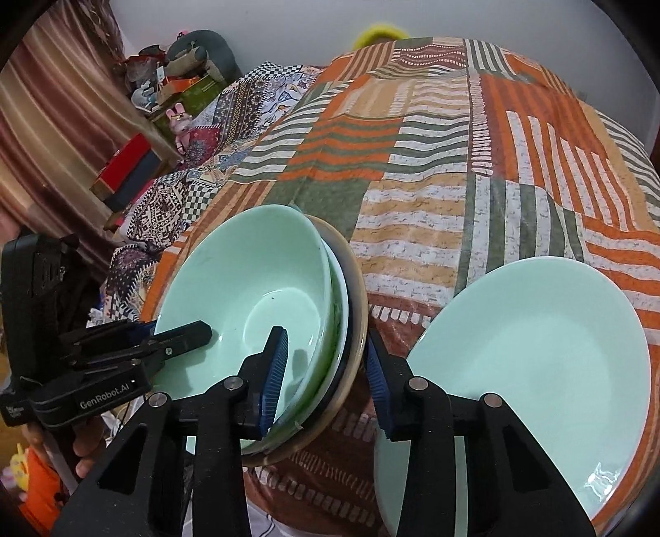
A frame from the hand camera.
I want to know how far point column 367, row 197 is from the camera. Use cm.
Roughly 19.7 centimetres.
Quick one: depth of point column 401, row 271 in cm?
Roughly 15.5 centimetres.
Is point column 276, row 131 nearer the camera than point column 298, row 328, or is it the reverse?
Point column 298, row 328.
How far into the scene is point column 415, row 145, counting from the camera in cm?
Roughly 20.9 centimetres.
